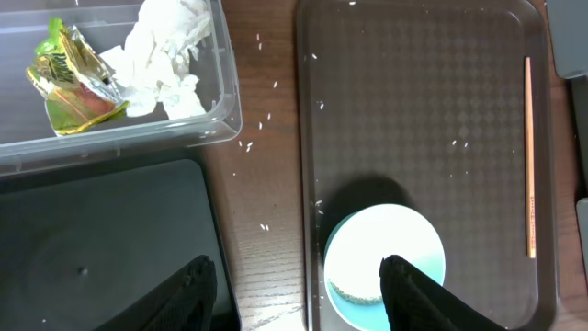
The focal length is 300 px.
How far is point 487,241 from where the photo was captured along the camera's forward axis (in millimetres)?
346

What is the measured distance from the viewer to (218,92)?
0.295 metres

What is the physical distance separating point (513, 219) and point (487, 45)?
0.209 meters

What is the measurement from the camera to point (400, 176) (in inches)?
12.96

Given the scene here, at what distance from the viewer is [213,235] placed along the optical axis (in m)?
0.294

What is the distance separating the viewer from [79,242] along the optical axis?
0.894ft

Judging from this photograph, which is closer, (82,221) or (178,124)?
(178,124)

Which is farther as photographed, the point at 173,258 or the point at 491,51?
the point at 491,51

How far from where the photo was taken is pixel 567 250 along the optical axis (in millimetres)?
367

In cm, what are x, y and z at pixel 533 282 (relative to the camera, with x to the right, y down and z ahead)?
(28.4, 14.1, 35.5)

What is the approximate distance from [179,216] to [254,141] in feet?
0.339

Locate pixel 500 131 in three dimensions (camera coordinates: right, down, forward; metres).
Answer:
(0.242, -0.041, 0.352)

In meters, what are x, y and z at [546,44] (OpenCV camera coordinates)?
(0.304, -0.148, 0.360)

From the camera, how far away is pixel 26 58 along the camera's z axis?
270 mm

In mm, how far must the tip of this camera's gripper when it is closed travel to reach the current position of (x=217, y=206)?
217

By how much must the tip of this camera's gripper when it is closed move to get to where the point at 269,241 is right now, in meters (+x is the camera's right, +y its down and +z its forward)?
(-0.027, 0.044, 0.211)

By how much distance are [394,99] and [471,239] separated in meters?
0.185

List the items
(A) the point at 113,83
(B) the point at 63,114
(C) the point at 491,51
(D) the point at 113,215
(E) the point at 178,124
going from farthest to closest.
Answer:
(C) the point at 491,51
(D) the point at 113,215
(A) the point at 113,83
(B) the point at 63,114
(E) the point at 178,124

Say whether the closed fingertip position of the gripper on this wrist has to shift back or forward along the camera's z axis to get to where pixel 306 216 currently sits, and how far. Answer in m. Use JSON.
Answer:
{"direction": "forward", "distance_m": 0.215}

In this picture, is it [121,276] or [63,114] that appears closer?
[63,114]

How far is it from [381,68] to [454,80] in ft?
0.296

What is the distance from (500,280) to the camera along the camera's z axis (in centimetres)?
34.8

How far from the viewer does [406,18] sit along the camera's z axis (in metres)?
0.333

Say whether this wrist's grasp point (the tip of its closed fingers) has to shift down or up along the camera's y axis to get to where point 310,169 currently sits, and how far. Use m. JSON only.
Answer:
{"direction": "up", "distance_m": 0.030}

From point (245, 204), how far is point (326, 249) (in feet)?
0.303

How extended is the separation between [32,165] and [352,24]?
0.340 m

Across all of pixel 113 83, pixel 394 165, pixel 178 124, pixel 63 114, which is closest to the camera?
pixel 178 124
